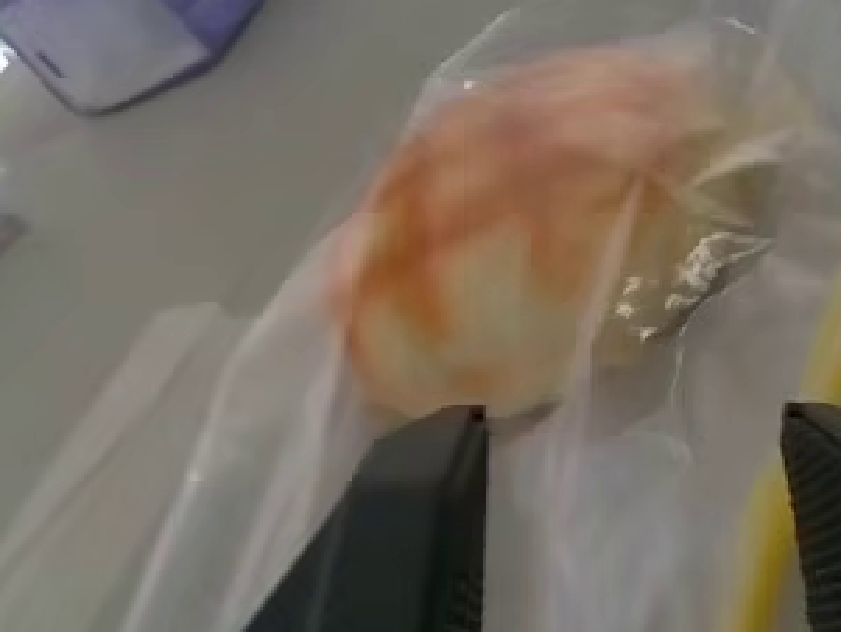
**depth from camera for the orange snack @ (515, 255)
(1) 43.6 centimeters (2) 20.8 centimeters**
2

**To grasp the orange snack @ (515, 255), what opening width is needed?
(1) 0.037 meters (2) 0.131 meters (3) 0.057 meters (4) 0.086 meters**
4

